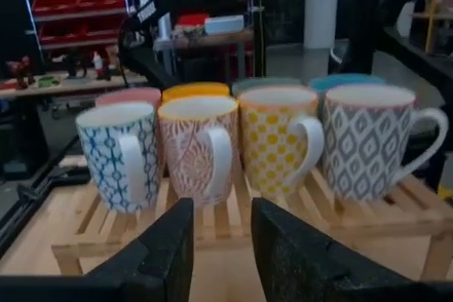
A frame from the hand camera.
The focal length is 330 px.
Q: Which of the blue mug at <116, 125> or the handle at <431, 113> could be slid left, as the camera sees it, without getting any closer to the other?
A: the blue mug
Q: A horizontal scan of the image sees the blue mug at <116, 125> before the handle at <431, 113>. At which edge, right or left, does the scan finish?
A: right
